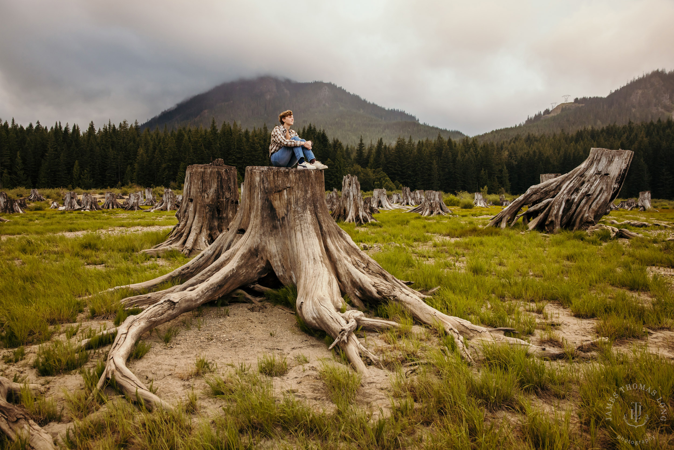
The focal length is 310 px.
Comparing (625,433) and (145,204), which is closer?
(625,433)

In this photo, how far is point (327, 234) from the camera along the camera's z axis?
4188 mm

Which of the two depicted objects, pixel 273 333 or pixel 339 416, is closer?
pixel 339 416

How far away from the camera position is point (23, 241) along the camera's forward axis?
7.52 meters

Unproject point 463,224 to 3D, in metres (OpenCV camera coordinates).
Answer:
(4.51, -0.01, 11.10)

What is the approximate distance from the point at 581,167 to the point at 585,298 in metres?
7.80

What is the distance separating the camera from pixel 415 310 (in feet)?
10.6

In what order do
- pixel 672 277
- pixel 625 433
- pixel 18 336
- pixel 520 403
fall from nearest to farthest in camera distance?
1. pixel 625 433
2. pixel 520 403
3. pixel 18 336
4. pixel 672 277

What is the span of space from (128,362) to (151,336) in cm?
55

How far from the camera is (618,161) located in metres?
8.70

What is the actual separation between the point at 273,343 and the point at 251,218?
6.37 ft

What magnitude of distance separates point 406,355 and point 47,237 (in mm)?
10209

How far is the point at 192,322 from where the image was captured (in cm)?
333

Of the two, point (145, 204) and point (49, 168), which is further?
point (49, 168)

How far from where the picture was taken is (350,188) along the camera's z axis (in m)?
13.7

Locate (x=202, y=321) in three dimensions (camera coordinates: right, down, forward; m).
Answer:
(-1.47, 1.04, 3.37)

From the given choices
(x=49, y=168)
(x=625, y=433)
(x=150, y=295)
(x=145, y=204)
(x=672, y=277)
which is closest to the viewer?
(x=625, y=433)

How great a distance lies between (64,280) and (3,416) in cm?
340

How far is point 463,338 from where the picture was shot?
8.82 ft

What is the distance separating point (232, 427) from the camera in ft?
5.41

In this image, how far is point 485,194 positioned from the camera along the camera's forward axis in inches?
1929

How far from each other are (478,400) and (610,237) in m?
8.41

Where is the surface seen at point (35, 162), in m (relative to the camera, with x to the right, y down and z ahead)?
(-65.65, -13.62, 67.50)
